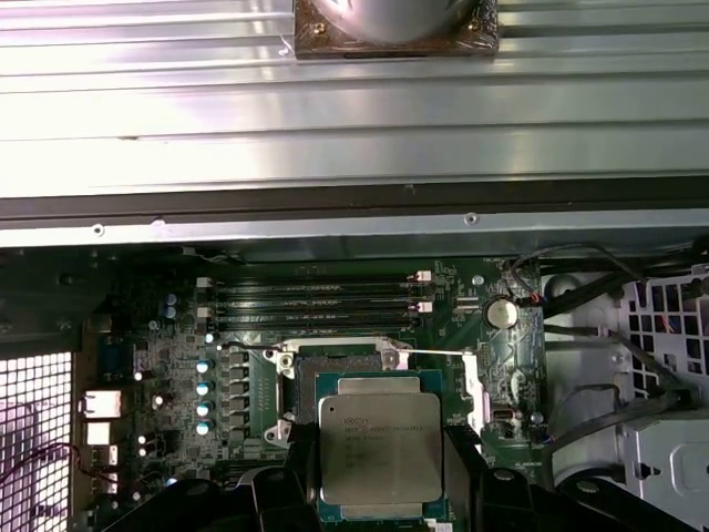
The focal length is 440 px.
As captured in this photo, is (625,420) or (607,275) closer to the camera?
(625,420)

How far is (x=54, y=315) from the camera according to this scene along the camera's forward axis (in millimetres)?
234

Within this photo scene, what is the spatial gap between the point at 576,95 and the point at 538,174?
0.231ft

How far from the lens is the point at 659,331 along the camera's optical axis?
0.275m

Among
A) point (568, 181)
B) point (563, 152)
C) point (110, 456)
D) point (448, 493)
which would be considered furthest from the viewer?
point (563, 152)

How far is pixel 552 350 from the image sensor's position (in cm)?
31.5

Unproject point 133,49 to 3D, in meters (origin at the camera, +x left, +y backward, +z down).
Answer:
(0.178, -0.348, -0.179)

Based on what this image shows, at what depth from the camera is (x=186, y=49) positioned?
348mm

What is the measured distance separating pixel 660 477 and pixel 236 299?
0.266 m

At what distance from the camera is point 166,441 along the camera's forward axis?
300mm

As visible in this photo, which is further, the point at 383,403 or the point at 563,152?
the point at 563,152

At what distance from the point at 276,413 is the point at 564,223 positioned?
0.738ft

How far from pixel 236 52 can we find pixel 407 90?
0.457 ft

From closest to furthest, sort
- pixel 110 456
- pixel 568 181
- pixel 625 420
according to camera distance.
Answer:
pixel 568 181, pixel 625 420, pixel 110 456

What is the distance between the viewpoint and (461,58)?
0.341 metres

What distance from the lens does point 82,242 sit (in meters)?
0.163

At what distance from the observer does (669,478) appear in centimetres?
21.6

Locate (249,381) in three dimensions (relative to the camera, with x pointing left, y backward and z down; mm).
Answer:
(73, -303, 76)

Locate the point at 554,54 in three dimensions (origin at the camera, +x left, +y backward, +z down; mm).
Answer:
(-156, -339, -170)

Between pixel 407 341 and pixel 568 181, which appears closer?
pixel 568 181

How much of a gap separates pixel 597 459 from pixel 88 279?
35.2 cm

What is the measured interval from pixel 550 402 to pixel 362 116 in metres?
0.252

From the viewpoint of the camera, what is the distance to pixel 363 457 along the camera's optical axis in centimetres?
14.8
